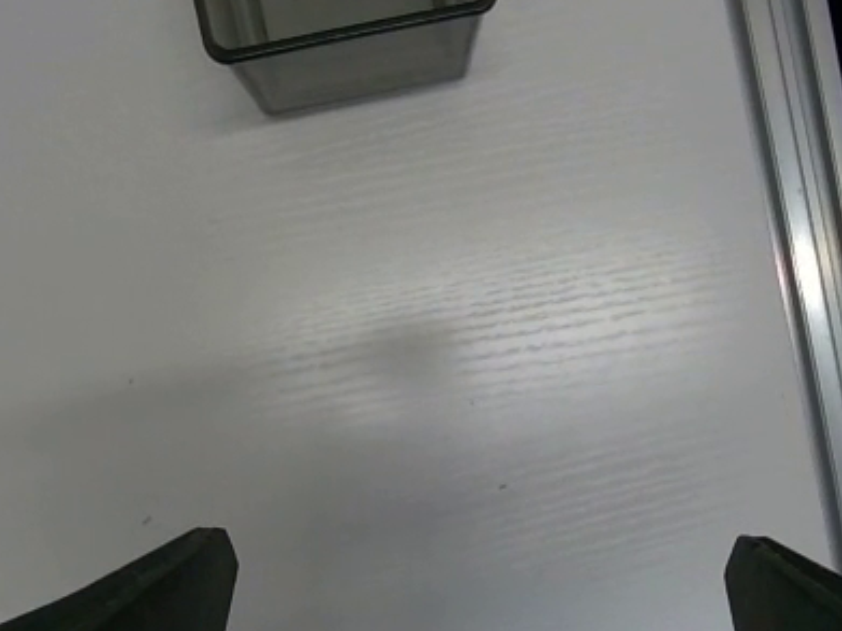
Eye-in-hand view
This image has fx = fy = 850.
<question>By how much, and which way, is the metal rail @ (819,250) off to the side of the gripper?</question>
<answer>124mm to the right</answer>
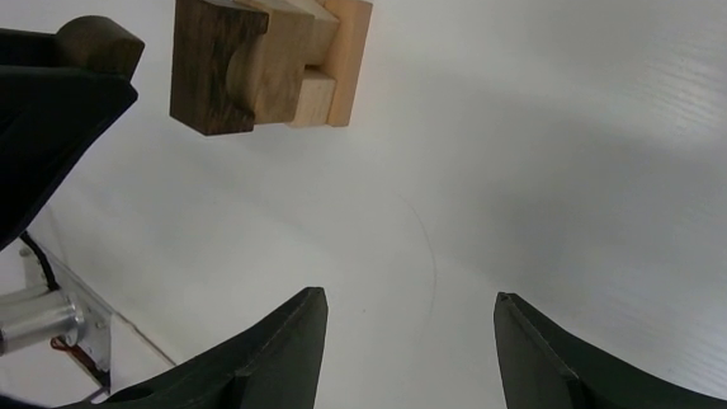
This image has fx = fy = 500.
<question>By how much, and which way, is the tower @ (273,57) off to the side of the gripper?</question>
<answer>67mm to the left</answer>
